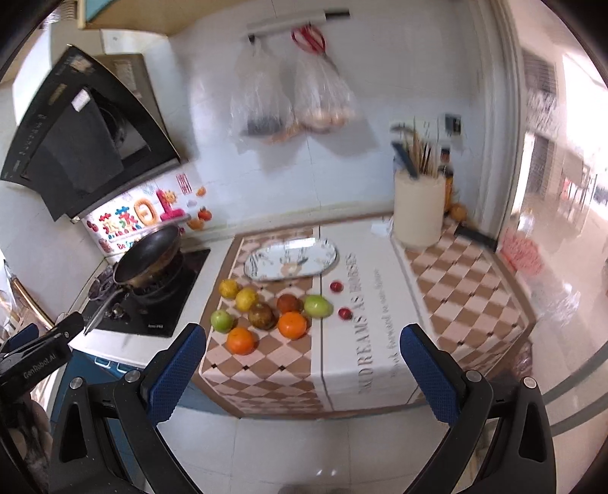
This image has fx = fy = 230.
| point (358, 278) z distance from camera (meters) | 0.600 |
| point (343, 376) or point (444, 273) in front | point (343, 376) |
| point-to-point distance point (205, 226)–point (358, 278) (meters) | 0.640 |
